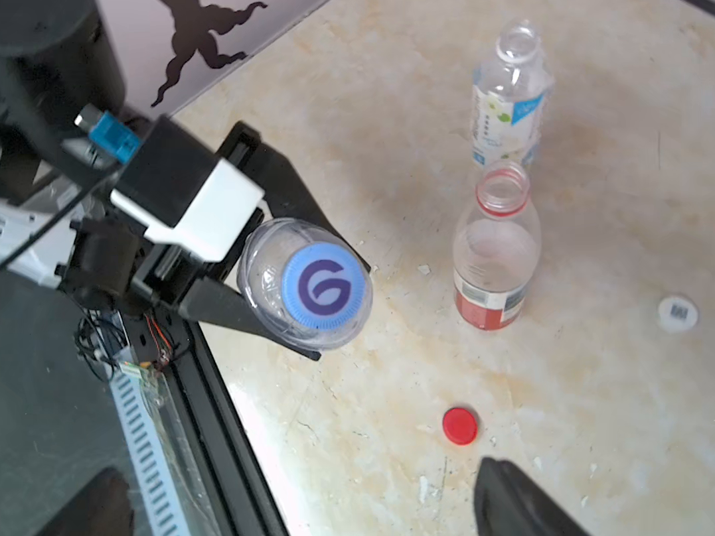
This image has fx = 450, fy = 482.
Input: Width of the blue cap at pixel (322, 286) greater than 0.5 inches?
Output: Yes
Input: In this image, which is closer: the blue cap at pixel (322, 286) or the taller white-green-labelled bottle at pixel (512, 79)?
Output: Closer: the blue cap
